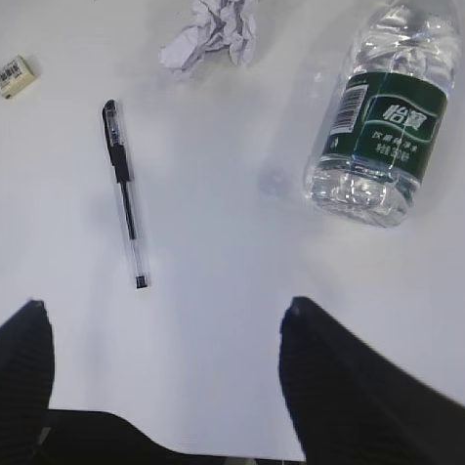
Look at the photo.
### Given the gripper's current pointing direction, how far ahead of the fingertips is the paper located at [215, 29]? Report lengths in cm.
I'd say 26cm.

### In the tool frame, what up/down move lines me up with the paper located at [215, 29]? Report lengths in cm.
It's 5cm up in the gripper's frame.

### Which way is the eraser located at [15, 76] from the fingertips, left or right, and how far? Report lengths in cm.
12cm to the left or so.

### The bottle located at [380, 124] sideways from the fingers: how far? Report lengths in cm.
That's 13cm to the right.

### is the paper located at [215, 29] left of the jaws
No

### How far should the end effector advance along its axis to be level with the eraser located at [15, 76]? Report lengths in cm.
32cm or so.

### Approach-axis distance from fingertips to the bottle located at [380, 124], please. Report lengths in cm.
Around 17cm forward.

